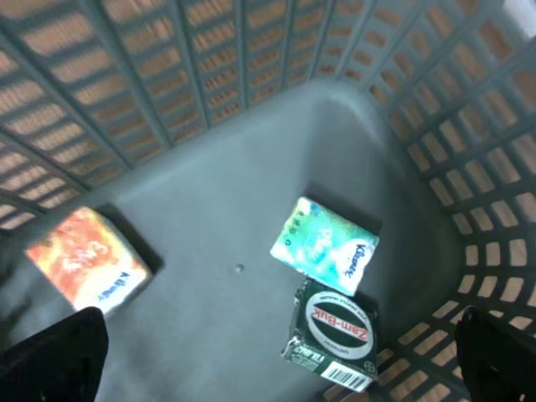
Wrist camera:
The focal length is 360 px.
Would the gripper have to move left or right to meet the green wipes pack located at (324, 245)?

Right

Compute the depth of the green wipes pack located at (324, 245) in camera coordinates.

285 mm

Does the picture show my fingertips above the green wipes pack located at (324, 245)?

No

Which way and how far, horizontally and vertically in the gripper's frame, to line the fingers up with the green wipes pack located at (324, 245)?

Right by 36 mm; down by 83 mm

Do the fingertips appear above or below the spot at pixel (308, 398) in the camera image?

Above

